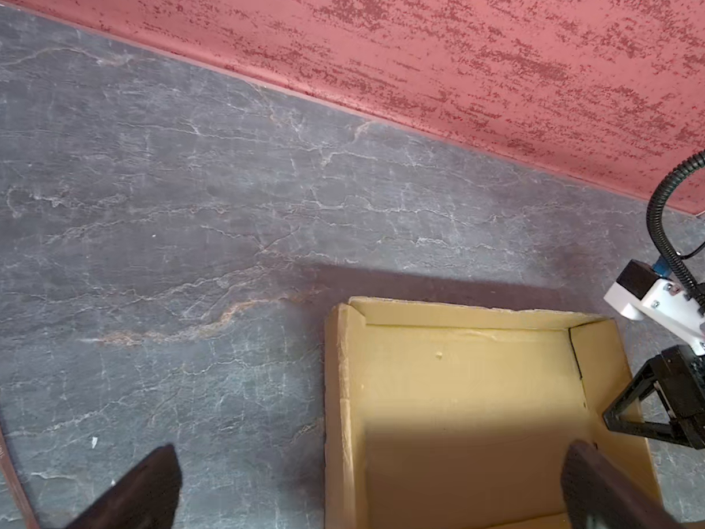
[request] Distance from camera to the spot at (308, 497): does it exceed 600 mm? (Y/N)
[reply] N
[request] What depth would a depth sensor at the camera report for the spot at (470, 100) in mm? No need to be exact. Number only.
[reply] 511
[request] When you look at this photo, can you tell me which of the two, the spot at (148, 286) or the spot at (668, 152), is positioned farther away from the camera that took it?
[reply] spot at (668, 152)
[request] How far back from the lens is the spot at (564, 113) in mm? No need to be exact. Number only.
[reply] 526
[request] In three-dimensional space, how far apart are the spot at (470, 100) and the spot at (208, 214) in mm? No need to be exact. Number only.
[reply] 365
